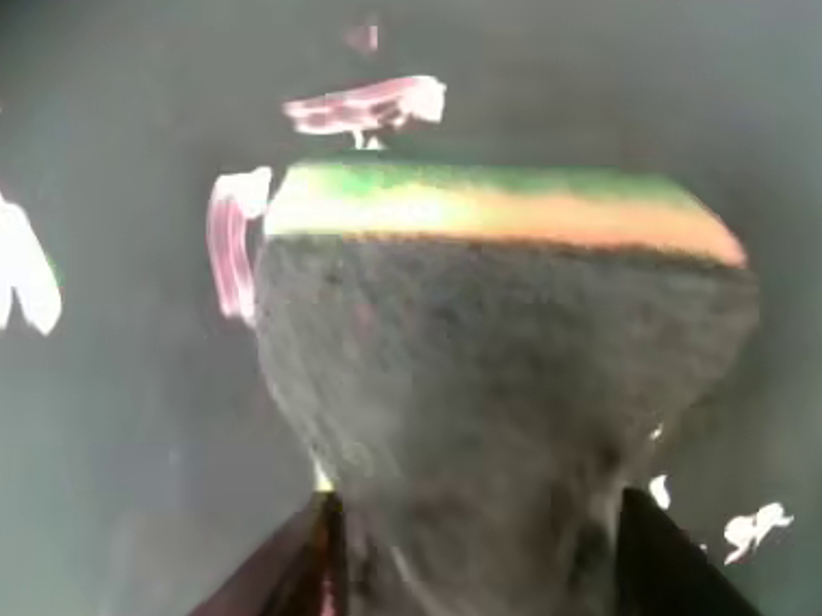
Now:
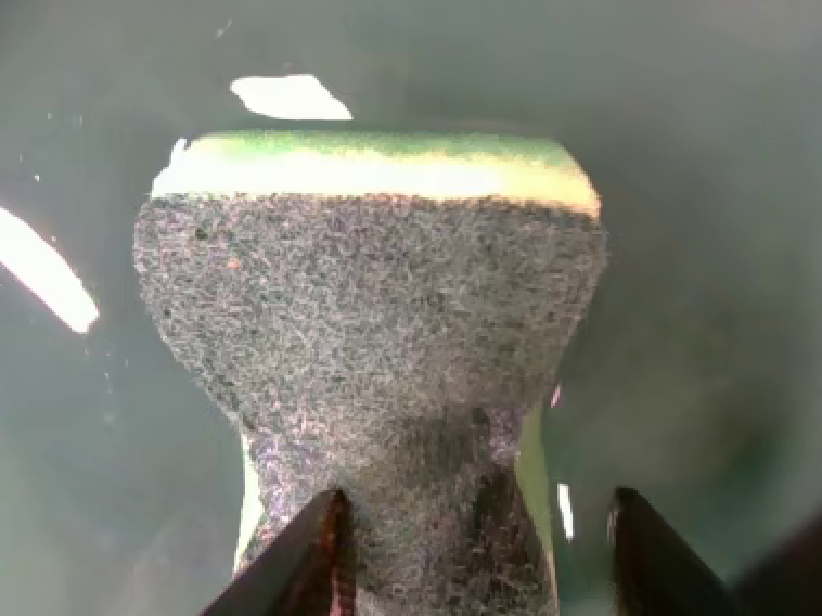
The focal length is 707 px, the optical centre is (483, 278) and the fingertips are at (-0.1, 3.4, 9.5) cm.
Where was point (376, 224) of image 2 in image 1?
[526, 274]
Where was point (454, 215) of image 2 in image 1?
[605, 266]
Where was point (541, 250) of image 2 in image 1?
[695, 306]
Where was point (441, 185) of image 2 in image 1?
[579, 230]
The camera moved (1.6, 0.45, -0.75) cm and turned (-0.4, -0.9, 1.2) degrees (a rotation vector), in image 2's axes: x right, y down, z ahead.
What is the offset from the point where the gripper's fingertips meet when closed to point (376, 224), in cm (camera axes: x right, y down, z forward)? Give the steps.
In image 1: (526, 274)
Lens distortion: small
Without the rotation = (526, 274) rotated by (0.4, 0.9, -1.2) degrees = (537, 268)
Shift in x = 537 - 376 = 161 px
Pixels from centre = 537 - 483 = 54 px
Depth = (focal length * move right - pixels from centre * move ahead) / shift = (707 * 1.6 - 54 * (-0.75)) / 161 = (1131.2 - (-40.5)) / 161 = 1171.7 / 161 = 7.3 cm
Right of the camera = (x - centre x) * depth / focal length = (376 - 483) * 7.3 / 707 = -1.1 cm
Down from the camera = (y - centre y) * depth / focal length = (224 - 278) * 7.3 / 707 = -0.6 cm
Offset = (right, down, depth) - fingertips = (-1.1, -0.6, 7.3) - (-0.1, 3.4, 9.5) = (-1.0, -4.0, -2.2) cm
Would the fingertips close on that exact spot? no
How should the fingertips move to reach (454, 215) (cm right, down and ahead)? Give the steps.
In image 1: (605, 266)
Lens distortion: small
Without the rotation = (605, 266) rotated by (0.4, 0.9, -1.2) degrees = (616, 258)
Shift in x = 616 - 454 = 162 px
Pixels from centre = 616 - 483 = 133 px
Depth = (focal length * move right - pixels from centre * move ahead) / shift = (707 * 1.6 - 133 * (-0.75)) / 162 = (1131.2 - (-99.75)) / 162 = 1230.95 / 162 = 7.6 cm
Right of the camera = (x - centre x) * depth / focal length = (454 - 483) * 7.6 / 707 = -0.3 cm
Down from the camera = (y - centre y) * depth / focal length = (215 - 278) * 7.6 / 707 = -0.7 cm
Offset = (right, down, depth) - fingertips = (-0.3, -0.7, 7.6) - (-0.1, 3.4, 9.5) = (-0.2, -4.1, -1.9) cm
Would the fingertips close on that exact spot? no
